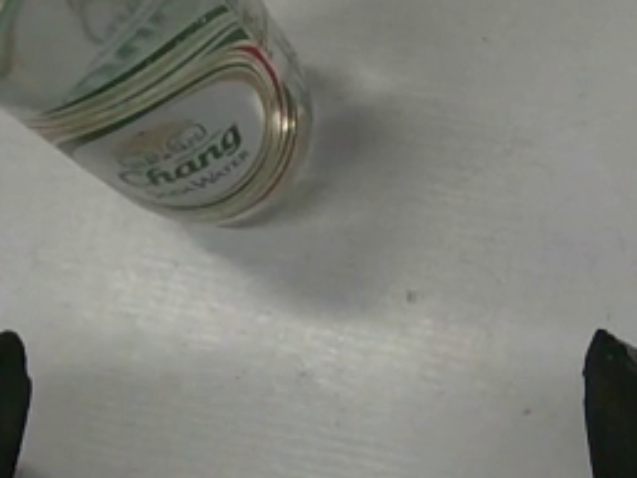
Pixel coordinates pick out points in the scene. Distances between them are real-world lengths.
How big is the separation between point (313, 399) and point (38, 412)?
88 mm

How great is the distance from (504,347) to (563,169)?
5.2cm

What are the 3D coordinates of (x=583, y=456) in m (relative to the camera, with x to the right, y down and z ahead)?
(0.066, 0.054, 0.240)

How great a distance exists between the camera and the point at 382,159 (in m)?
0.284

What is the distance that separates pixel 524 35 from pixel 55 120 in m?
0.145

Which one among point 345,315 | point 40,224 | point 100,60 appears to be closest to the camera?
point 100,60

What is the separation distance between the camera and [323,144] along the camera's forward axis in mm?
292

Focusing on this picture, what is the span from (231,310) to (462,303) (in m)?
0.068

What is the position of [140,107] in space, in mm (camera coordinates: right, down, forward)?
(-36, -27, 198)

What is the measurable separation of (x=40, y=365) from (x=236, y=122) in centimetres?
12.4

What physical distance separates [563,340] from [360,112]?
9.2cm

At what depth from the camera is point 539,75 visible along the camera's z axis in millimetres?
277

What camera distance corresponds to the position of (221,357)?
0.281 meters

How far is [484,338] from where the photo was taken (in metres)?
0.258

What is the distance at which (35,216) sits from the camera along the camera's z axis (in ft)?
1.045

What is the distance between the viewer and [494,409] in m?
0.250

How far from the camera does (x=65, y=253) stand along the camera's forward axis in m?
0.310

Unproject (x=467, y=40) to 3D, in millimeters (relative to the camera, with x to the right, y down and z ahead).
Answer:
(44, -59, 288)

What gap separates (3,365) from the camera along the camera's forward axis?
0.141 meters

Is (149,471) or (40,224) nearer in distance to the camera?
(149,471)

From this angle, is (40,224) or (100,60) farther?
(40,224)

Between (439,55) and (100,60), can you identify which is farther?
(439,55)

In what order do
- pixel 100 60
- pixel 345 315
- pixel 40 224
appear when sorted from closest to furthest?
pixel 100 60, pixel 345 315, pixel 40 224
